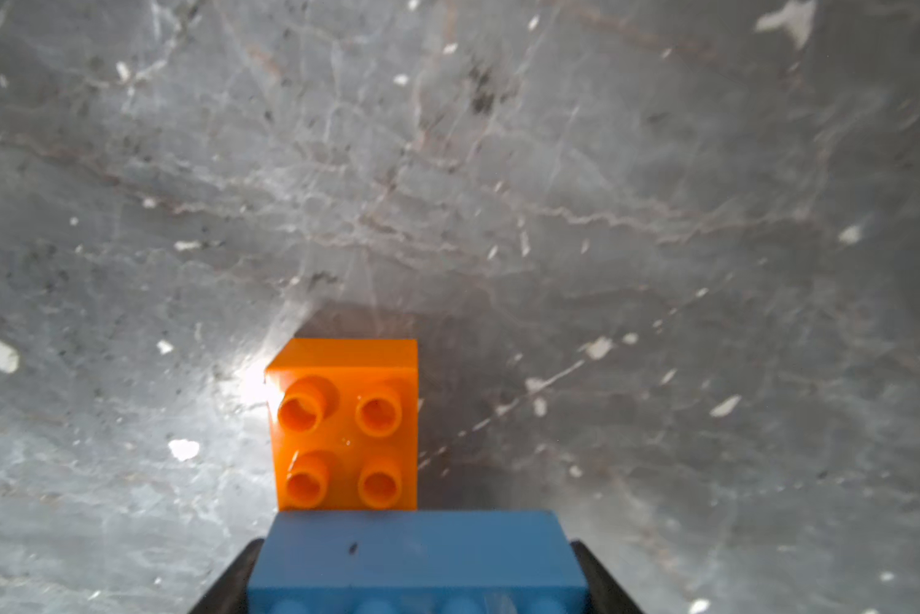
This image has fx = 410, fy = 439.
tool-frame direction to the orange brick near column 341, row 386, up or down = up
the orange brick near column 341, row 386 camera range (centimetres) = 8.5
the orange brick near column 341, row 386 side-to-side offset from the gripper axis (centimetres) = 1.7 to the left
